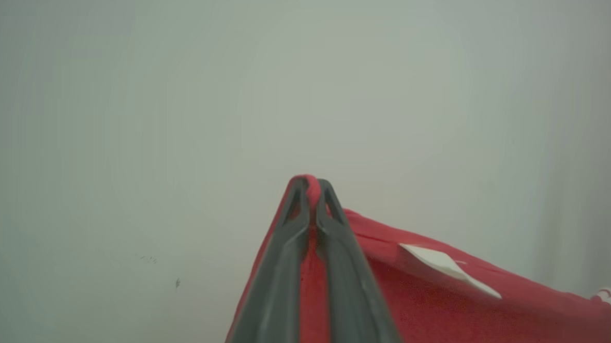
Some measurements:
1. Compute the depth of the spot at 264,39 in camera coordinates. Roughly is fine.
Approximately 45 cm.
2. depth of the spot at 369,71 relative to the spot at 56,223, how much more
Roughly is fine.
Approximately 28 cm.
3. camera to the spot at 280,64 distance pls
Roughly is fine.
Approximately 45 cm.
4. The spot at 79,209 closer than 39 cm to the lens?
Yes.
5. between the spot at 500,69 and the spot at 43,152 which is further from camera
The spot at 500,69.
